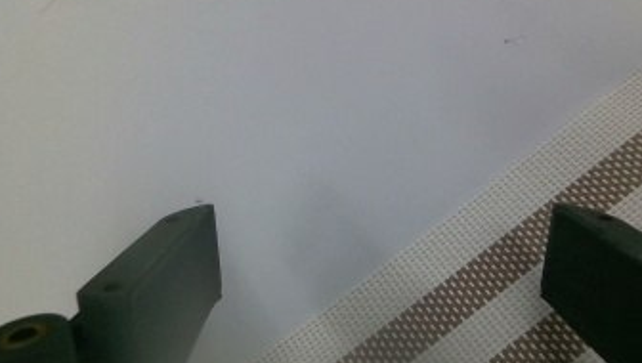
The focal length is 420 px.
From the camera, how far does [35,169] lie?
0.17 metres

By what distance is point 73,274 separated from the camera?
0.493 ft

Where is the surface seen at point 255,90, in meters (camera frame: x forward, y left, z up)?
(0.160, 0.025, 0.034)

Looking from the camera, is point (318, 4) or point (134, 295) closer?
point (134, 295)

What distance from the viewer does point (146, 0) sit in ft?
0.65

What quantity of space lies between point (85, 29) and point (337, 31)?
0.404 ft

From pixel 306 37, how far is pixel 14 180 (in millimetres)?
132

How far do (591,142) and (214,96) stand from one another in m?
0.13

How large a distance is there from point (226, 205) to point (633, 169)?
0.411 feet

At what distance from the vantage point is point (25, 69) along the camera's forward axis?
20.1cm

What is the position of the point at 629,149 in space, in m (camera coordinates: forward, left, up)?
(0.114, -0.089, 0.009)

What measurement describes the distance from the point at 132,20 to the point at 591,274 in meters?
0.20

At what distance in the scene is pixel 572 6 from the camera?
138 millimetres

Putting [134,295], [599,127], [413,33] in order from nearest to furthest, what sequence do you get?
[134,295] < [599,127] < [413,33]

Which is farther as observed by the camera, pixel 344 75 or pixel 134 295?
pixel 344 75

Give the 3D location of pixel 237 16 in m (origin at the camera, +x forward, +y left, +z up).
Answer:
(0.178, 0.034, 0.069)

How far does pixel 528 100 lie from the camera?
0.13 m

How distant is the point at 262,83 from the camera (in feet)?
0.53

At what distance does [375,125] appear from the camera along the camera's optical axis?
0.14 m

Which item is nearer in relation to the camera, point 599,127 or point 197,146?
point 599,127

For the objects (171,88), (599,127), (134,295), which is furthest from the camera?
(171,88)

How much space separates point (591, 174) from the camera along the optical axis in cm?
11.5

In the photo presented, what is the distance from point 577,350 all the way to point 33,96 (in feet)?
0.75
